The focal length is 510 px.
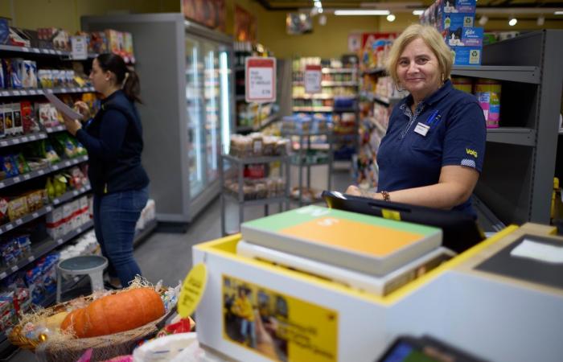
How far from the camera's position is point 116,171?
11.1ft

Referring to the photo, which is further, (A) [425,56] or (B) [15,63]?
(B) [15,63]

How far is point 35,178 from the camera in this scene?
14.4ft

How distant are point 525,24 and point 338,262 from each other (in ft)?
60.1

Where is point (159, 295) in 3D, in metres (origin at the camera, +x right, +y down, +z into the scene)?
(-0.51, 0.48, 2.10)

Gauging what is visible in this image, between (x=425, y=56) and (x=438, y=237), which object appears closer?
(x=438, y=237)

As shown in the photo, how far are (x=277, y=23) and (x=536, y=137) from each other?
15119 mm

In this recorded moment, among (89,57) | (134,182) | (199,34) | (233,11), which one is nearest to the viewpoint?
(134,182)

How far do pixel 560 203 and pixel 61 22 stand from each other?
4.93 meters

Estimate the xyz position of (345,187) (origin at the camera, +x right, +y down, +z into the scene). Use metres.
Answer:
(1.20, 0.13, 9.48)

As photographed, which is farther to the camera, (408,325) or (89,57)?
(89,57)

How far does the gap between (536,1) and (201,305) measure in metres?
15.9

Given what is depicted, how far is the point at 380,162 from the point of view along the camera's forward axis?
2115 mm

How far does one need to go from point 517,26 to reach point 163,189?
15.3 meters

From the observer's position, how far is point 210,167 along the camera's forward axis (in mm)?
8430

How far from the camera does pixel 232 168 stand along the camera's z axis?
6410 millimetres

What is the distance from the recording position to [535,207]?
8.86ft

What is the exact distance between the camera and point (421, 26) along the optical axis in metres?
1.92

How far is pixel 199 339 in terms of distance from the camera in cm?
123

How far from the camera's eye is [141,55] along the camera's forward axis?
588 centimetres

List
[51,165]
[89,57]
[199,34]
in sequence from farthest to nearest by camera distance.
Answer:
[199,34]
[89,57]
[51,165]

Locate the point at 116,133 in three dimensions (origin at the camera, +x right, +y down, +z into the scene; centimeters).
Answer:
(-107, -31, 329)

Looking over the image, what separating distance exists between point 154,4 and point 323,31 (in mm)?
9853
